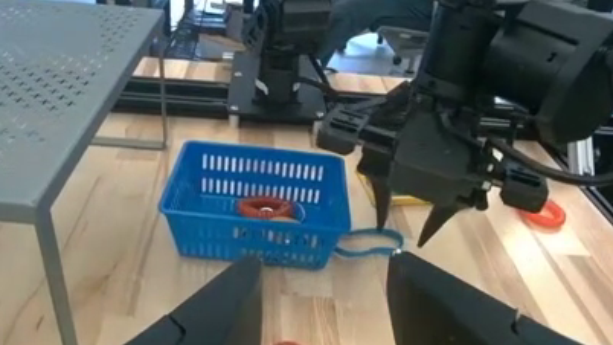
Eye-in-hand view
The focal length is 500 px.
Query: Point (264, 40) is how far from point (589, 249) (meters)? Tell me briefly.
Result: approx 0.417 meters
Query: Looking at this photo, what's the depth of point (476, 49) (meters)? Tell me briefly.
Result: Estimated at 0.326 meters.
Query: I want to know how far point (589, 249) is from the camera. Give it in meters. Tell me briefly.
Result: 0.501 meters from the camera.
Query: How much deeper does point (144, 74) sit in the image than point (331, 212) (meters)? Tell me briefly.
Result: Estimated 0.258 meters.
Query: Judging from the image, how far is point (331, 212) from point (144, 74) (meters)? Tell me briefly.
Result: It's about 0.407 meters.
